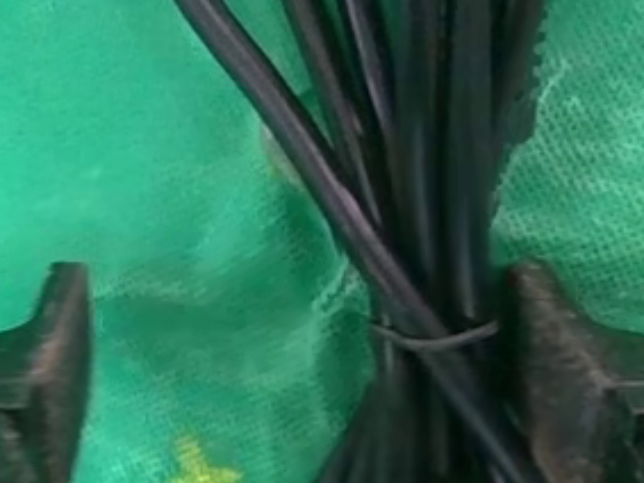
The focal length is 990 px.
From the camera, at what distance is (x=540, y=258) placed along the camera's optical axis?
0.548 ft

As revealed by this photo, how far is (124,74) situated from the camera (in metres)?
0.175

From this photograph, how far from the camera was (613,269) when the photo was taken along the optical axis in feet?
0.546

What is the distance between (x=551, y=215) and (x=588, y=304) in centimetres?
1.6

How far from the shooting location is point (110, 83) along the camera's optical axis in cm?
17.6

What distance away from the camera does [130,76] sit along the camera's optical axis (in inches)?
6.90

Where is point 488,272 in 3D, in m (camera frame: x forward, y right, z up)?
(0.155, 0.025, -0.005)

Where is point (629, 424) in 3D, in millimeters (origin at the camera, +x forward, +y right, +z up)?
(123, 37, -22)

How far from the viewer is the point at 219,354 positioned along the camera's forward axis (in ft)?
0.587

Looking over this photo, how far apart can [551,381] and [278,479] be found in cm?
6.0

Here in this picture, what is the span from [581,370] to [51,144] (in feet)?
0.333

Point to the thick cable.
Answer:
(426,265)

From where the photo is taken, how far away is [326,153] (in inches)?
5.98

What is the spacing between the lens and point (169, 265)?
0.178 meters

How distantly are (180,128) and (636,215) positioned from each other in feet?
0.255
